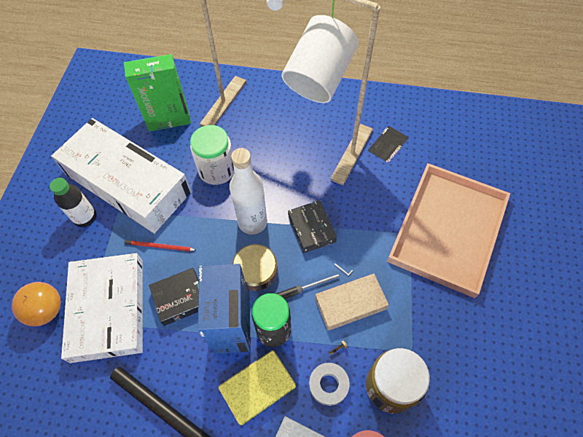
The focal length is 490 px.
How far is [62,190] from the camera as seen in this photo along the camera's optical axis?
0.890 m

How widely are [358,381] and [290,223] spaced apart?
0.330 meters

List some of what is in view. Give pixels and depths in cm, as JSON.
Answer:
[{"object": "jar", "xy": [212, 154], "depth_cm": 94.3}, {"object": "sponge", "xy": [256, 387], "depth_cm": 82.3}, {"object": "box", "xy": [157, 92], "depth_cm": 100.6}]

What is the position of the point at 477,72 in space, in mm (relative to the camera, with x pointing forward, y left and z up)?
(2400, -912, 716)

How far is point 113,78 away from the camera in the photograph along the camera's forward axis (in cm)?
118.1

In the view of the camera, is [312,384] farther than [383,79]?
No

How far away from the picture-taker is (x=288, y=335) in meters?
0.864

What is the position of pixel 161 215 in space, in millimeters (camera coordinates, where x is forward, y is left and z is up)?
(973, 258, 5)

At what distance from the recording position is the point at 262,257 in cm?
92.1

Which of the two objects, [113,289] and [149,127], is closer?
[113,289]

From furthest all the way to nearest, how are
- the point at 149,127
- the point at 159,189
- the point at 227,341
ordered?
1. the point at 149,127
2. the point at 159,189
3. the point at 227,341

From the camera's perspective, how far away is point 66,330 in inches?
33.75

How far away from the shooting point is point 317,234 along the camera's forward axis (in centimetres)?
94.9

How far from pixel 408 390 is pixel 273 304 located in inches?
9.56

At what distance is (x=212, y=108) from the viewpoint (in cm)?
111.8

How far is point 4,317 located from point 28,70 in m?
1.954

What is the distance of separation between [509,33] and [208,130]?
7.081ft

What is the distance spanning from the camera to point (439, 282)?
36.43 inches
